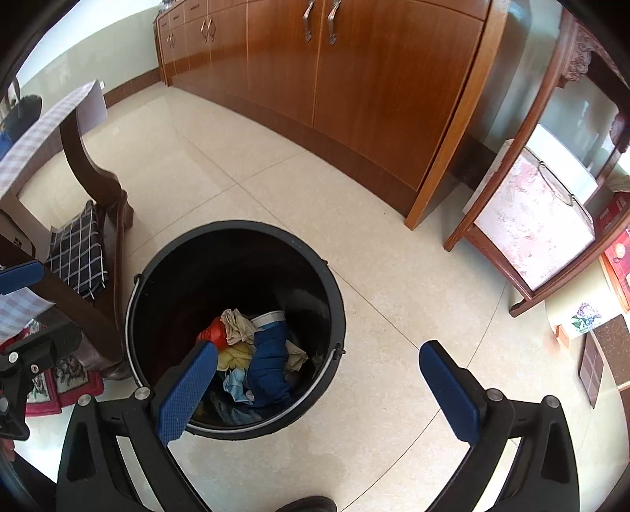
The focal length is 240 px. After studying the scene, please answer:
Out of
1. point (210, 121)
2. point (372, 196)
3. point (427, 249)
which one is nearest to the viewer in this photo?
point (427, 249)

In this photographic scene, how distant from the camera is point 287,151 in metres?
0.76

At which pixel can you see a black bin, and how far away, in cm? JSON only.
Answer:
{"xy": [236, 227], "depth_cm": 27.4}

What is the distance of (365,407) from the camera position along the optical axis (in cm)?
39.8

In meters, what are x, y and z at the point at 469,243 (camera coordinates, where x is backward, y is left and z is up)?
(-0.617, -0.451, 0.083)

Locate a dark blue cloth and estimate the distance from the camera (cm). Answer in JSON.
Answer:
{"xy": [268, 358], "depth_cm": 32.8}

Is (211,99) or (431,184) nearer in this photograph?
(431,184)

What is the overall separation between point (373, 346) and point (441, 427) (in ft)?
0.78

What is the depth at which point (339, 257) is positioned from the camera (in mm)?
558

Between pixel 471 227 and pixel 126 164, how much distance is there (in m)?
1.29

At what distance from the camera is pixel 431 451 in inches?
13.71

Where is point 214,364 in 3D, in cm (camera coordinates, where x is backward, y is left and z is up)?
(-10.0, 4.9, -4.3)

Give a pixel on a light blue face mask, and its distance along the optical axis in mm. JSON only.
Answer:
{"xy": [236, 384], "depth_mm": 342}

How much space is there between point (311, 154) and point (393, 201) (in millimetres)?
333

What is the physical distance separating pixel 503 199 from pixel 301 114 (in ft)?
2.06

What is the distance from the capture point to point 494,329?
1.608 feet

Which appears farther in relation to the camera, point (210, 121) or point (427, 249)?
point (210, 121)

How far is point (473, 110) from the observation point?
0.996 feet

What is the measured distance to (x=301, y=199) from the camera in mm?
642

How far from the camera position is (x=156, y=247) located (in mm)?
534
